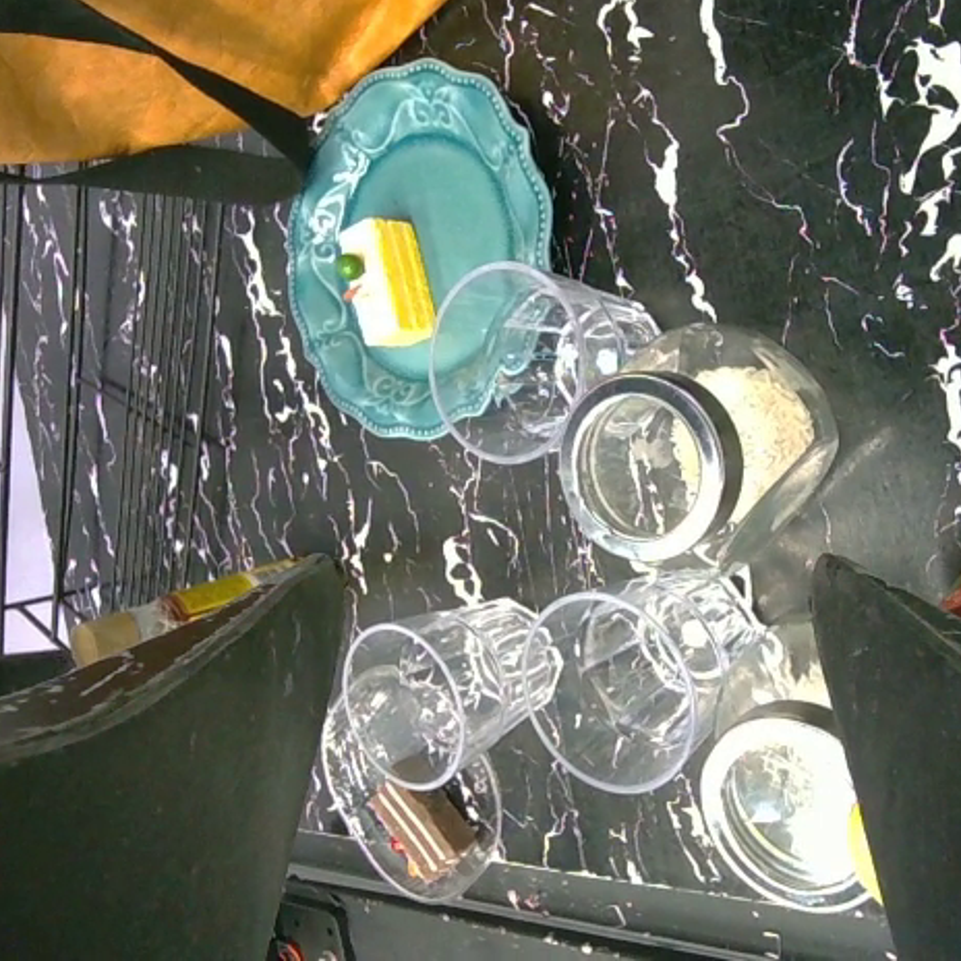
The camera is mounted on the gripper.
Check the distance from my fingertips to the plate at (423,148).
Around 37.7 centimetres, I'd say.
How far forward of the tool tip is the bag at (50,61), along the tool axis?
Something like 31.5 centimetres.
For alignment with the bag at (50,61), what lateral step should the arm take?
Something like 25.4 centimetres to the left.
